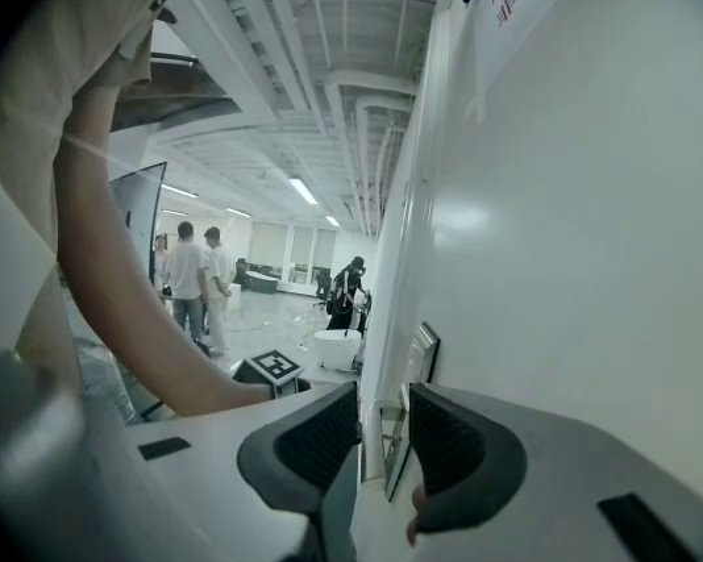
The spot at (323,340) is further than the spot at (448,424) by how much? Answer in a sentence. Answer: Relative to the camera, the spot at (323,340) is deeper than the spot at (448,424) by 2.57 m.
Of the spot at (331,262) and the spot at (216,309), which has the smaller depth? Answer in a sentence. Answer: Of the spot at (331,262) and the spot at (216,309), the camera is closer to the spot at (216,309).
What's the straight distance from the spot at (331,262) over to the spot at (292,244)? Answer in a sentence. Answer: The direct distance between the spot at (331,262) and the spot at (292,244) works out to 0.99 m.
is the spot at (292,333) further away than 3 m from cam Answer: Yes
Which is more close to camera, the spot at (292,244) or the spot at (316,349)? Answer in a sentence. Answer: Of the spot at (292,244) and the spot at (316,349), the lower depth value goes to the spot at (316,349).
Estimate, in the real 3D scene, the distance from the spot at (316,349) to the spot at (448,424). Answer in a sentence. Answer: distance from the spot at (316,349) to the spot at (448,424) is roughly 2.86 m
